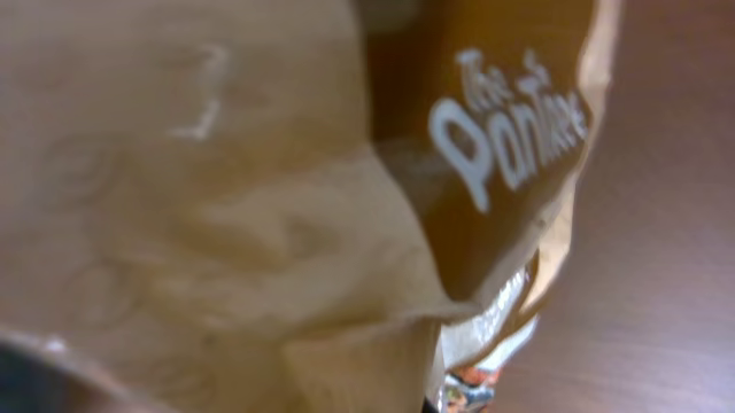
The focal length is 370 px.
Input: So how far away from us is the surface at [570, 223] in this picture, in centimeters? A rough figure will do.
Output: approximately 19cm
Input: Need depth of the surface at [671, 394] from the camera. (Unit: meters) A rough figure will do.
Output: approximately 0.18m
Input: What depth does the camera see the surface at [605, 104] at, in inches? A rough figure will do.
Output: approximately 7in
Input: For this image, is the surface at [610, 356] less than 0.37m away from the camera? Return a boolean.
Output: true
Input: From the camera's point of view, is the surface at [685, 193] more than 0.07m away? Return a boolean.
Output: true
